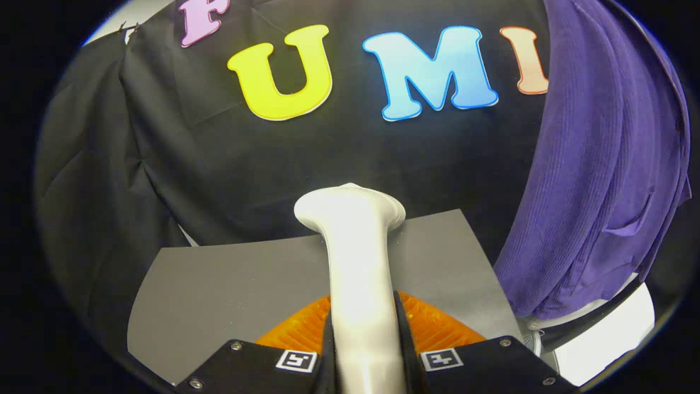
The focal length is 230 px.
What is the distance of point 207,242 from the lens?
30.24 inches

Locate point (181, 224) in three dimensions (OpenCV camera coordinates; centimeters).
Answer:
(-63.6, 11.7, 70.3)

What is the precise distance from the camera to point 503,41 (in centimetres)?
40.8

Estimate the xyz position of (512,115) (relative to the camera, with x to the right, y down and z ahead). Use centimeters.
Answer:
(49.1, -29.0, 54.6)

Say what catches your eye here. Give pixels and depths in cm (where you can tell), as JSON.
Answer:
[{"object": "purple garment", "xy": [590, 166]}, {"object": "grey mat", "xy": [227, 293], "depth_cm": 22.9}, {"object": "white garment steamer", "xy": [357, 273]}]

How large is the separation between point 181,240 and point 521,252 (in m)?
0.941

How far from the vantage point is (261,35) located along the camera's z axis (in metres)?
0.467

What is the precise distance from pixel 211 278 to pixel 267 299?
4.19 inches

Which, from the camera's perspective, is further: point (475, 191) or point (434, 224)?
point (475, 191)

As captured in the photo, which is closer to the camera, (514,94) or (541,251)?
(541,251)

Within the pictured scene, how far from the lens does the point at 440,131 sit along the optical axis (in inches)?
24.09

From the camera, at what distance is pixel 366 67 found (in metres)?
0.538

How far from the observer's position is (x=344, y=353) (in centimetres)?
8.4

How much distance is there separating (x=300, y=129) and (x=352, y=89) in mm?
192

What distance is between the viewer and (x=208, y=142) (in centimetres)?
59.3

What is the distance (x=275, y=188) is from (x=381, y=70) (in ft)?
1.659

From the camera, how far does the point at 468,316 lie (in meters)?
0.150

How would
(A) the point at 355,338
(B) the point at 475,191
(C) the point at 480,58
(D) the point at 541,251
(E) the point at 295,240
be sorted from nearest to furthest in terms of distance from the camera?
(A) the point at 355,338 → (D) the point at 541,251 → (E) the point at 295,240 → (C) the point at 480,58 → (B) the point at 475,191
